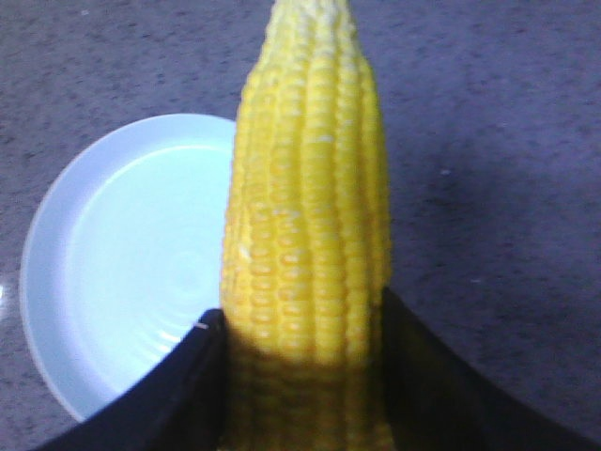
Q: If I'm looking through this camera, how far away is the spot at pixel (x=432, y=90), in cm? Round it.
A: The spot at pixel (x=432, y=90) sits about 26 centimetres away.
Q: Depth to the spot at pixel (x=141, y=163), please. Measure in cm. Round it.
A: Close to 28 centimetres.
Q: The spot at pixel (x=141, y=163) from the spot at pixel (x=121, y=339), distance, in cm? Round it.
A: About 10 centimetres.
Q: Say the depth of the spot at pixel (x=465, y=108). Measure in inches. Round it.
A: It's roughly 10 inches from the lens.
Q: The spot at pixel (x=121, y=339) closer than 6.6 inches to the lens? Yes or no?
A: No
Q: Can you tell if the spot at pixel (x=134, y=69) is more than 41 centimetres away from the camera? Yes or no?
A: No
